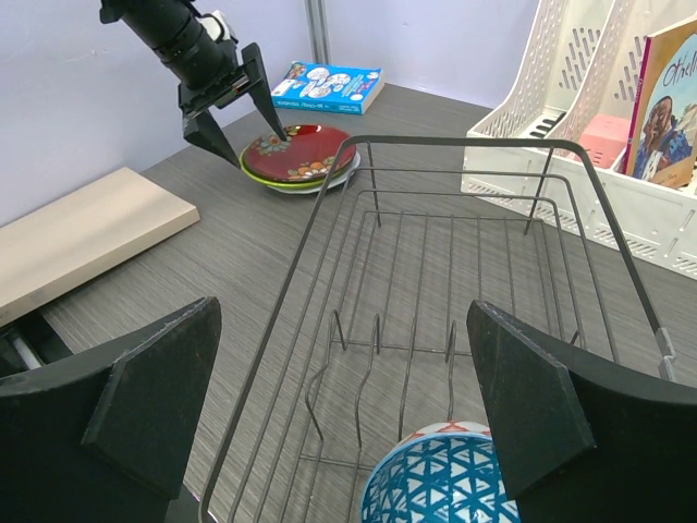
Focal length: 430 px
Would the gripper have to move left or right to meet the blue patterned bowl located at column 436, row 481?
right
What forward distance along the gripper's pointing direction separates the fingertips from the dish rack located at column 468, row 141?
30.7cm
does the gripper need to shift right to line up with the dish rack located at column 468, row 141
yes
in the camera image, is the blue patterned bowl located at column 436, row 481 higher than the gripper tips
no
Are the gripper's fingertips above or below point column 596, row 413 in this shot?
above
